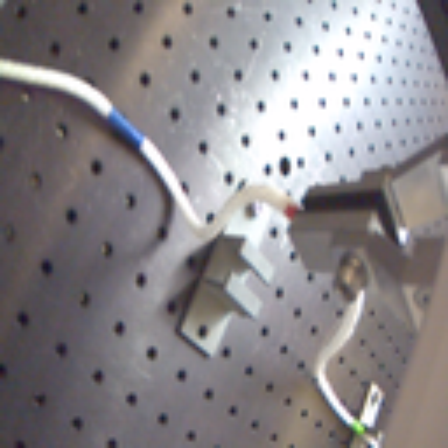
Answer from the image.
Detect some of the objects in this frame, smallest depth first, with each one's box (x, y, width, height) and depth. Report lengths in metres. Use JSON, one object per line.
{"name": "white cable", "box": [0, 60, 298, 182], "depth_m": 0.157}
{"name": "small metal bracket", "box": [178, 217, 95, 140], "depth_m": 0.217}
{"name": "small metal bracket", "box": [350, 382, 35, 66], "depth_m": 0.351}

